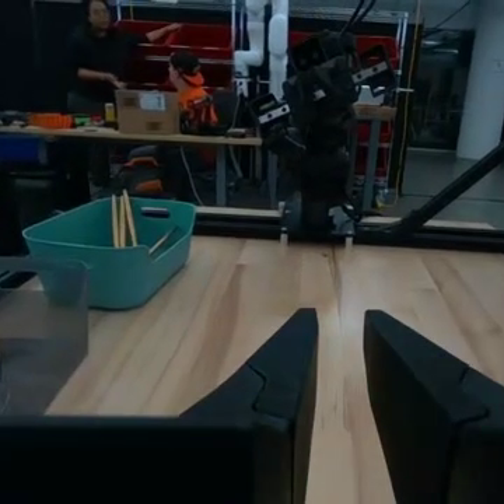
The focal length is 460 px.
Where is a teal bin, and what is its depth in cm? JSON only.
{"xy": [129, 273], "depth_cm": 48.3}
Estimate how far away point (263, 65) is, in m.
2.530
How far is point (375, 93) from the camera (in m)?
0.557
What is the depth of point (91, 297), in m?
0.490
